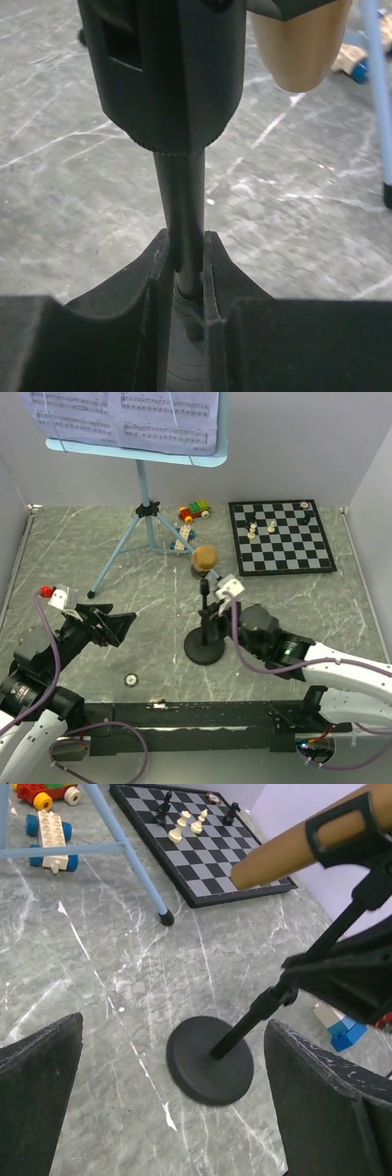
distance from camera to the blue block seen at <340, 1029> (mm)? Leave out the unit.
Answer: 570
The spot at <115, 810> — depth (mm)? Leave out the unit.
Answer: 645
Measure the blue block seen at <340, 1029> to the spot at <115, 810>, straight line. [mm] Leave out the unit.
Answer: 551
In this picture, how far from the camera is the spot at <262, 1112> (mm)? Leave out the unit.
Answer: 439
nearer the camera? the spot at <243, 813> or the spot at <365, 802>
Answer: spot at <365, 802>
Which sits closer to the camera, the spot at <216, 1135> or the spot at <145, 858>, in this frame?
Answer: spot at <216, 1135>
Let me check the distance from the spot at <262, 1112> to the spot at <145, 858>. [mm] Leave out the unit.
Answer: 450
how far between the spot at <365, 802> and the spot at <193, 933>
[mm] Leave out the unit.
Answer: 374
